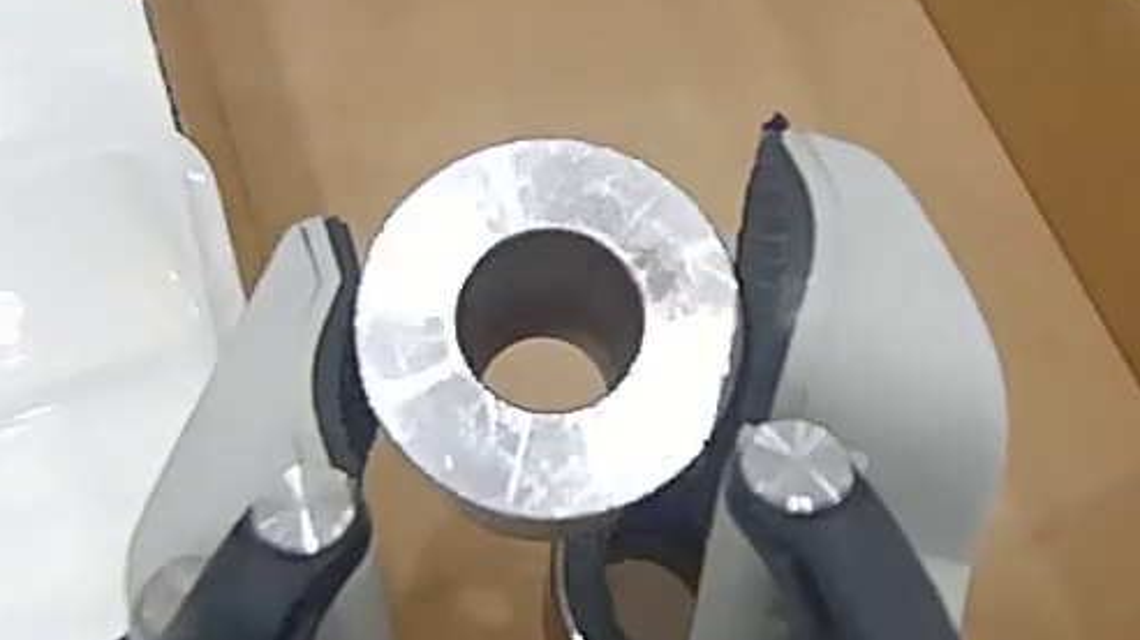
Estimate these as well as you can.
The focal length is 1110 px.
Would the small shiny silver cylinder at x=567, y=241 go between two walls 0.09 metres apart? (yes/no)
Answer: Yes.
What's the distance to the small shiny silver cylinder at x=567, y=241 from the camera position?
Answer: Around 12 centimetres.
